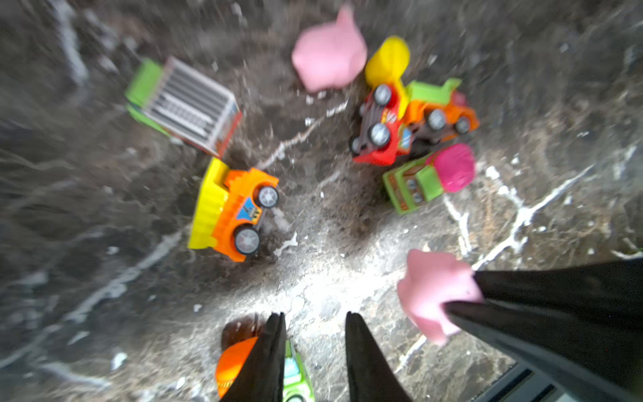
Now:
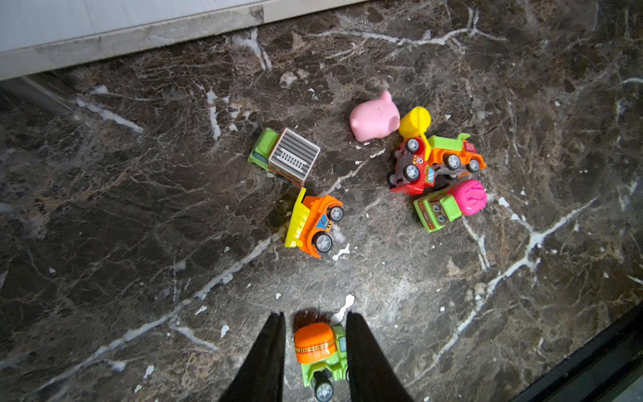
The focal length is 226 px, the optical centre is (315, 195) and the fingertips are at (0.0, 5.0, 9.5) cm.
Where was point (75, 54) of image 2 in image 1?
out of view
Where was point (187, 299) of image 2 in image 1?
[53, 324]
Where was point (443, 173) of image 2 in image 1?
[422, 136]
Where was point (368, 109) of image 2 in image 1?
[319, 40]
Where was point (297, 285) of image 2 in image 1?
[225, 292]
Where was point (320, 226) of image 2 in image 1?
[243, 215]
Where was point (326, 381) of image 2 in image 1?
out of view
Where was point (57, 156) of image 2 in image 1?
out of view
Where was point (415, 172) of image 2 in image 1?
[384, 134]
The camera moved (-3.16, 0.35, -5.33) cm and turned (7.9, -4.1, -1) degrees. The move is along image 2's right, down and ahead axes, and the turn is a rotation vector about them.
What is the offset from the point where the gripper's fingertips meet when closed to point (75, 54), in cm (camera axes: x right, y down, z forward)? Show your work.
Match in image 1: out of view, so can't triangulate
Estimated depth ≈ 12.1 cm
Right of the camera ≈ -13.0 cm
Down from the camera ≈ -7.1 cm
Offset = (right, down, depth) - fingertips = (-13.0, -7.1, 12.1) - (0.0, 5.0, 9.5) = (-13.0, -12.1, 2.6) cm
Between the fingers? no
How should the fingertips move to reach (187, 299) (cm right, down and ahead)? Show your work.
Match in image 1: (53, 324)
Lens distortion: small
With the camera's turn undone = (53, 324) rotated by (-7.9, 4.1, 1) degrees = (65, 352)
Shift in x = 65 - 187 = -122 px
Pixels from centre = 65 - 315 = -250 px
Depth = (focal length * move right - pixels from centre * move ahead) / shift = (226 * (-3.16) - (-250) * (-5.33)) / (-122) = (-714.16 - 1332.5) / (-122) = -2046.66 / (-122) = 16.8 cm
Right of the camera ≈ -9.6 cm
Down from the camera ≈ 7.2 cm
Offset = (right, down, depth) - fingertips = (-9.6, 7.2, 16.8) - (0.0, 5.0, 9.5) = (-9.6, 2.2, 7.3) cm
Between the fingers? no
